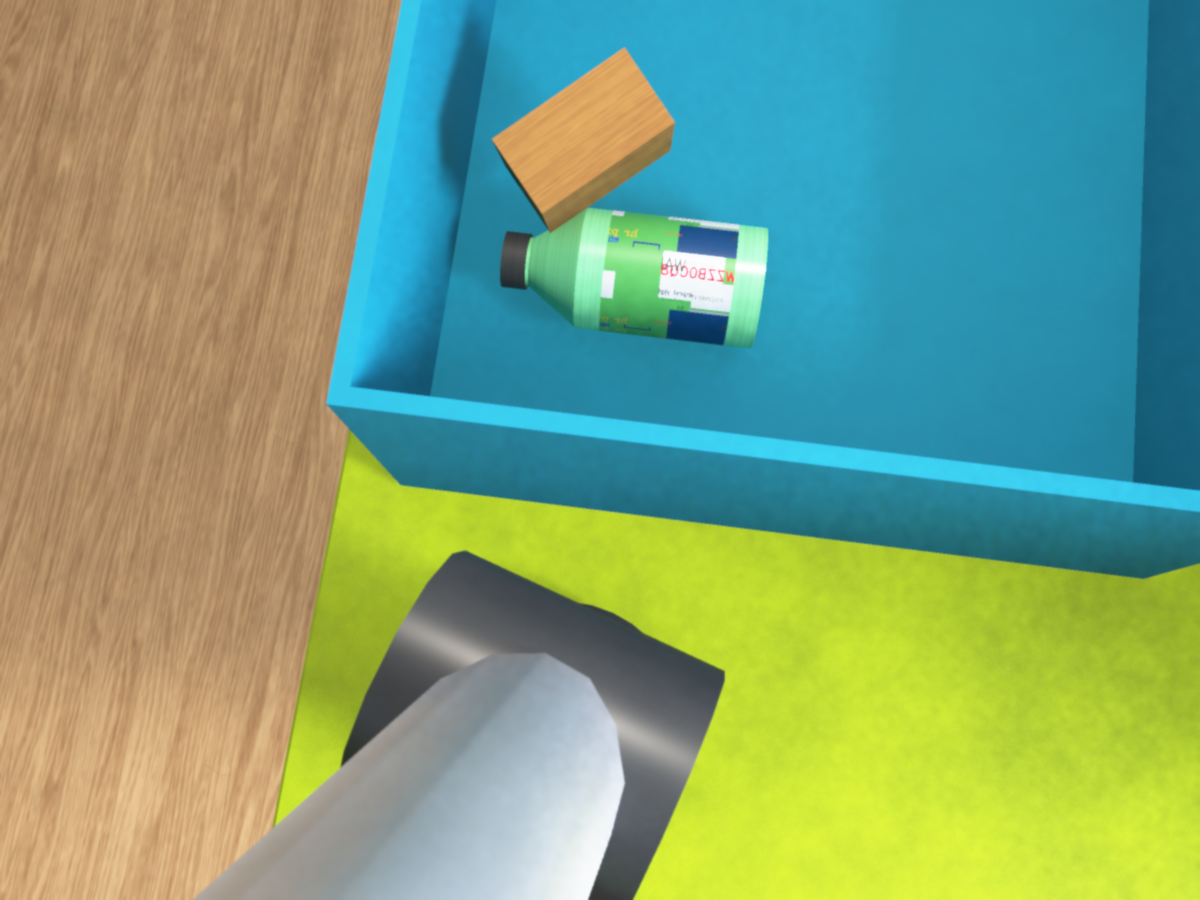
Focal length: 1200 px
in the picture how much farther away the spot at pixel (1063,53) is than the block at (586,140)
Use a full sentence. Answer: With the block at (586,140) set to zero depth, the spot at pixel (1063,53) sits at 0.135 m.
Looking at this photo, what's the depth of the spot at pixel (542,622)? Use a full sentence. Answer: Measured from the camera, the spot at pixel (542,622) is 0.410 m away.
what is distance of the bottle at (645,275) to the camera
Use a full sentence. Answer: The camera sees the bottle at (645,275) at a depth of 0.610 m.
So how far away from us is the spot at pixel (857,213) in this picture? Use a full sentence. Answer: Measured from the camera, the spot at pixel (857,213) is 0.681 m away.
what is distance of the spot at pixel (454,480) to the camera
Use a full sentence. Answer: From the look of it, the spot at pixel (454,480) is 0.618 m from the camera.
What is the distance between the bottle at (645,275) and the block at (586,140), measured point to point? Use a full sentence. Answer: Between the bottle at (645,275) and the block at (586,140), the distance is 0.078 m.
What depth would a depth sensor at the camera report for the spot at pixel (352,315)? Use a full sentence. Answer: The camera sees the spot at pixel (352,315) at a depth of 0.496 m.
